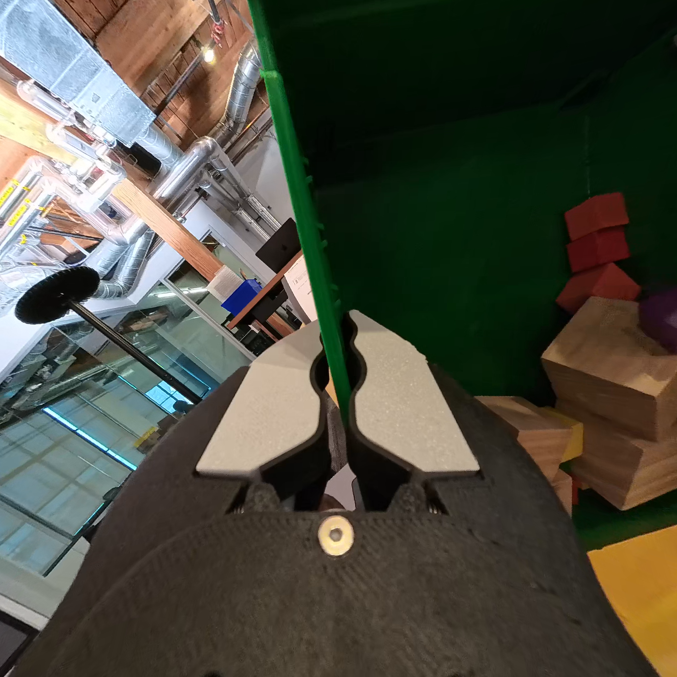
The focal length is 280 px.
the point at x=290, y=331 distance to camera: 2756 mm
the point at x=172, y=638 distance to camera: 39 mm
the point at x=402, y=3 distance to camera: 100 mm
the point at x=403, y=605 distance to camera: 42 mm
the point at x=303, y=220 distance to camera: 85 mm
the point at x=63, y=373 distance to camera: 4497 mm
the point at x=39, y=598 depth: 3362 mm
